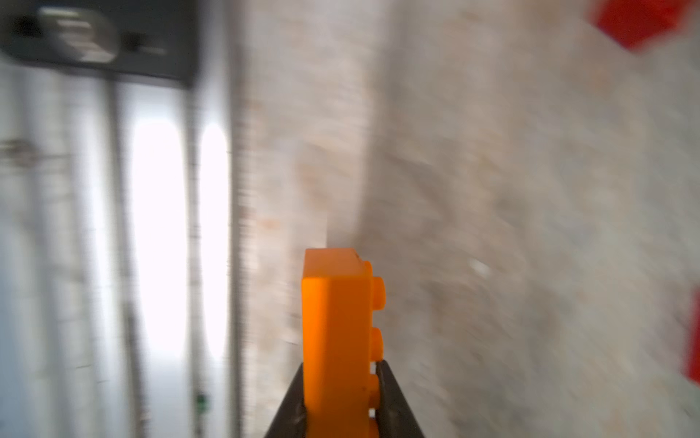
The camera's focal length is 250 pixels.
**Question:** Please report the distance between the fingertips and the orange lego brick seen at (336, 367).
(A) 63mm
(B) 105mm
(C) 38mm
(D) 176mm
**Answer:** (C) 38mm

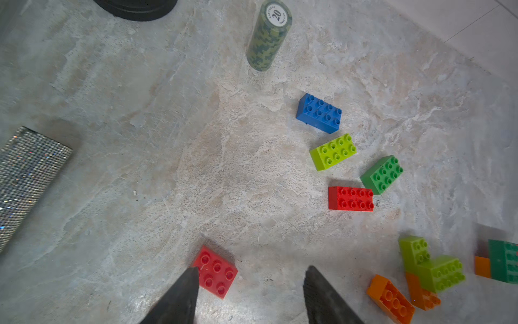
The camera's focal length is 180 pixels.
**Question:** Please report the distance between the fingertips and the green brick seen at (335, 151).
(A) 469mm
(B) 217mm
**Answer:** (B) 217mm

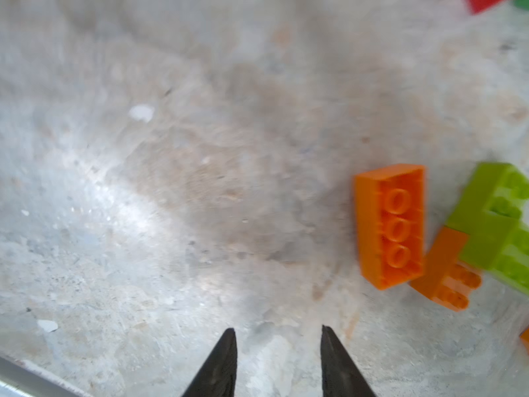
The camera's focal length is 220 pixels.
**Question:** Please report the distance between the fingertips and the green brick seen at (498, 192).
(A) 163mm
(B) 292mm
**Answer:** (A) 163mm

